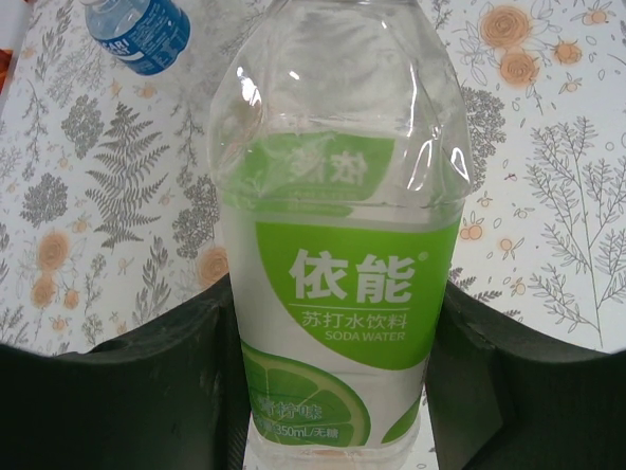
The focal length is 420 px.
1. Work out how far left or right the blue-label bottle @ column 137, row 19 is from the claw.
Left by 14.8 cm
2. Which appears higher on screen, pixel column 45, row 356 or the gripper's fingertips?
The gripper's fingertips
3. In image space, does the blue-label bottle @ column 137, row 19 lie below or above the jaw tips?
Above
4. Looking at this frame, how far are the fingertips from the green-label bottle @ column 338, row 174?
Approx. 7.1 cm
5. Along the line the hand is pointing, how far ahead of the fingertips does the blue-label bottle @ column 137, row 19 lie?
Approx. 22.1 cm
